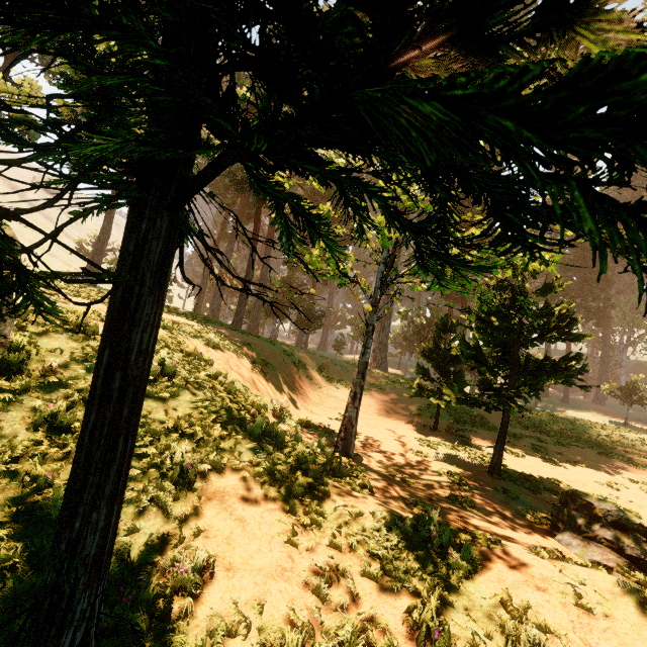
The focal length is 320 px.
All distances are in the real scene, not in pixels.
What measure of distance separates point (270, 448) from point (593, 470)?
54.3ft

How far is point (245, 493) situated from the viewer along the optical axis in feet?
19.4

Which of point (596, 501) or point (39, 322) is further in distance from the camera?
point (596, 501)

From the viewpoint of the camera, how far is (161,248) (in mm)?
2691

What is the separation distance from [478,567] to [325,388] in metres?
15.1

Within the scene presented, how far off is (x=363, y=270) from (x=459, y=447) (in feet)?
177

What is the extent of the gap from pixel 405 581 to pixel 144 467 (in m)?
4.60

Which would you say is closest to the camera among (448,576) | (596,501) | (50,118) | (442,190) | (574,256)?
(442,190)

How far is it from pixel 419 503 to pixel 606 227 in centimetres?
824

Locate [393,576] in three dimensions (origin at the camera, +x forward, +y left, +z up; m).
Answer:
(4.96, -1.08, -3.88)

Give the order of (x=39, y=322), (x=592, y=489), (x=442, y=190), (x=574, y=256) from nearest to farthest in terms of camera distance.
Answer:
(x=442, y=190) < (x=39, y=322) < (x=592, y=489) < (x=574, y=256)

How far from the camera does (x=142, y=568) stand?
4.19 meters

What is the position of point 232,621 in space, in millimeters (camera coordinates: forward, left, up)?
(3822, 1081, -3518)

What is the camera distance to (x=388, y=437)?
1445cm

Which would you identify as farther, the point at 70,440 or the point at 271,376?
the point at 271,376

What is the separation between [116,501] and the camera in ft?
9.08

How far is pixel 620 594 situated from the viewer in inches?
190

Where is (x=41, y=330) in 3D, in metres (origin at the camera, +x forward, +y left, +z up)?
(6.69, 5.82, -0.14)

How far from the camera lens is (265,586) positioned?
14.5 feet

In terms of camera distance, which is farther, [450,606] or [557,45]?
[450,606]

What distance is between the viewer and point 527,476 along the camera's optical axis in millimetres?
12562

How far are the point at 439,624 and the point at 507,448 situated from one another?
14244mm

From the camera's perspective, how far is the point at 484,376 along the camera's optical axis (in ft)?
35.7
